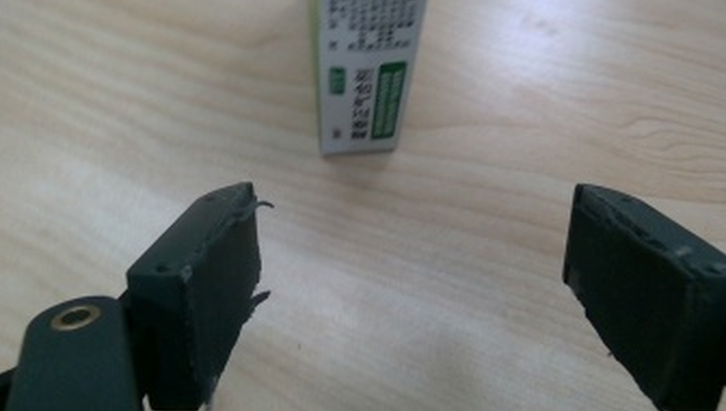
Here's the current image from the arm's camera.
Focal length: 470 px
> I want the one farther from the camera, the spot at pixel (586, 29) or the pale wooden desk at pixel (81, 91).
the spot at pixel (586, 29)
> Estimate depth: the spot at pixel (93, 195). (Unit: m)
0.152 meters
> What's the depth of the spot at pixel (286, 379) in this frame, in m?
0.130 meters
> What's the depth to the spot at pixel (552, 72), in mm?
198 millimeters
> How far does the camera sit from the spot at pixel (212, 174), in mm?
159 millimeters
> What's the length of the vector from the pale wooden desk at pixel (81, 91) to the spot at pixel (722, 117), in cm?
25.8 centimeters
